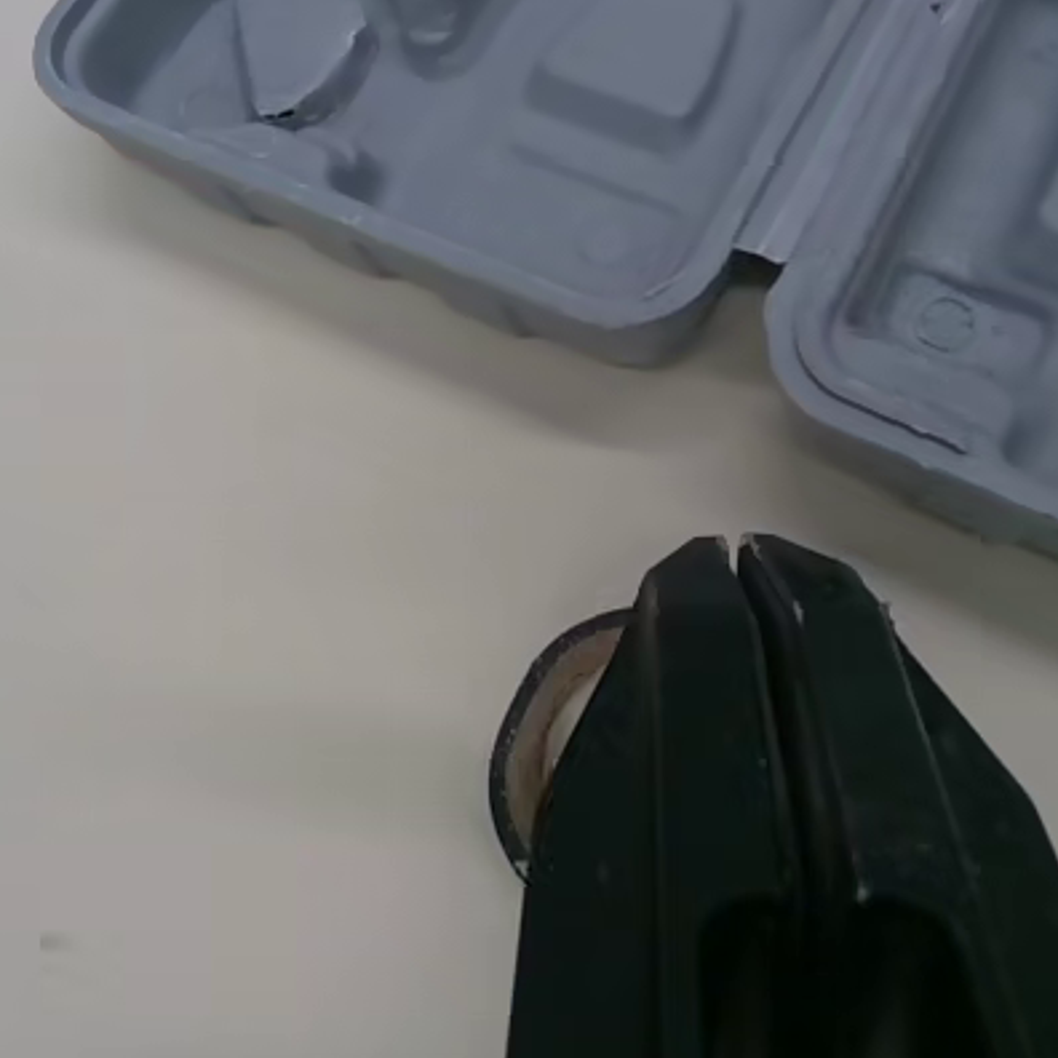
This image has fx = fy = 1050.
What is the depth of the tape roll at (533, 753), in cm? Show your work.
Actual size ≈ 2.9 cm
Endpoints: (500, 838), (586, 620)
Apparent size = √((586 − 500)² + (838 − 620)²) = 234 px
Depth = focal length × actual size ÷ apparent size = 1050 × 2.9 ÷ 234 = 13.0 cm
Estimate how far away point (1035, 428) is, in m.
0.136
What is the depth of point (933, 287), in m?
0.142
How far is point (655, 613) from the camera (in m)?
0.075
